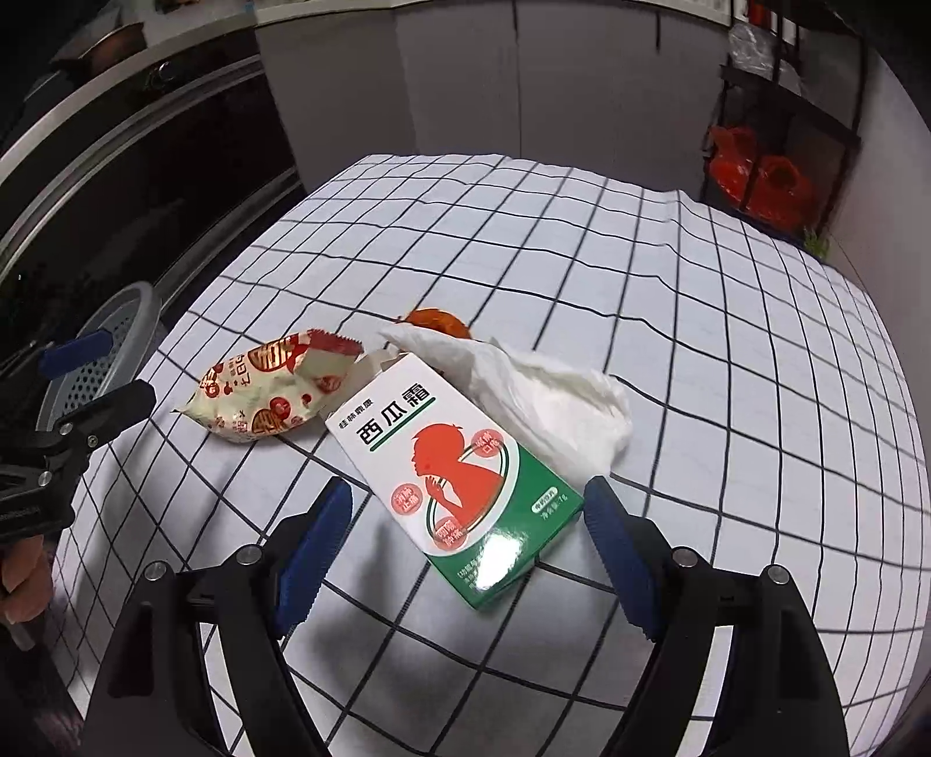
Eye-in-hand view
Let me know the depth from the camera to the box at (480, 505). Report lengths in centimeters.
11.1

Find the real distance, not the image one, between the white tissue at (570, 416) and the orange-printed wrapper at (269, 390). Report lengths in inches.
5.3

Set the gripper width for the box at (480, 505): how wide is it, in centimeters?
4.8

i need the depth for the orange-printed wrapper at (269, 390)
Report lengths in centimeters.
14.9

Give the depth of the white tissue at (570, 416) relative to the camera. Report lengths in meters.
0.135

